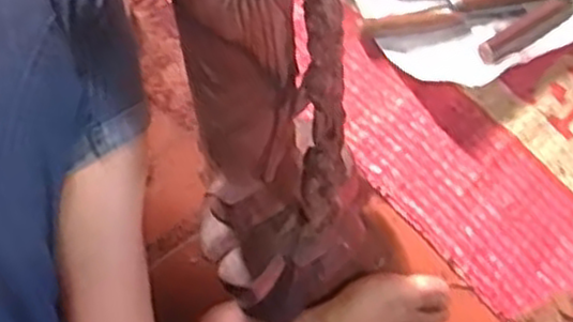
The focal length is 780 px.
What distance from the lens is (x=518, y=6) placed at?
2.457 ft

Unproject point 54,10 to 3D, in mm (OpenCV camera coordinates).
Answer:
(-149, -97, 491)

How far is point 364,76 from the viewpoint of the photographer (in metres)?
0.737

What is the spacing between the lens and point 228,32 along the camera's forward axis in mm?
398

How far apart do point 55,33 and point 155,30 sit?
269 mm

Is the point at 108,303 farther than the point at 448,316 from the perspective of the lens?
No

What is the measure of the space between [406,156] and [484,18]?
0.161 metres

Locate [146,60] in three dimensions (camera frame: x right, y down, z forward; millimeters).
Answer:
(-135, -97, 737)

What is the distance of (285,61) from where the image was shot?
17.03 inches

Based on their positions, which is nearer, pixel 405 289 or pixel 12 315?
pixel 12 315

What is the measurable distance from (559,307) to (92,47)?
0.398 metres

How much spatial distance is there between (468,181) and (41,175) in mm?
380

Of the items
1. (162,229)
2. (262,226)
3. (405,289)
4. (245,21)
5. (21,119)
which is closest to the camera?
(245,21)

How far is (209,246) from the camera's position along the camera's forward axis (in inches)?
21.46

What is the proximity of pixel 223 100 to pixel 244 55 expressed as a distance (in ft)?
0.119

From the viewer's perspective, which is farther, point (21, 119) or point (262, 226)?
point (262, 226)

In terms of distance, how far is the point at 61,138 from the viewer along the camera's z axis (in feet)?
1.636

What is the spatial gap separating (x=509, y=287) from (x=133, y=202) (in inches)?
13.27

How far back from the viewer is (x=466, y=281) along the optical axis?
67.3 cm

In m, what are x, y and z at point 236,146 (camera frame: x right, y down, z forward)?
(-0.030, -0.009, 0.469)

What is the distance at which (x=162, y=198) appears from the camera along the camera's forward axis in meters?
0.697

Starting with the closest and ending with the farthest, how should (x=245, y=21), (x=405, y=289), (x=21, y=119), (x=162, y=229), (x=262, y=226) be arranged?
1. (x=245, y=21)
2. (x=21, y=119)
3. (x=262, y=226)
4. (x=405, y=289)
5. (x=162, y=229)

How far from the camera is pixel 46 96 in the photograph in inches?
19.24
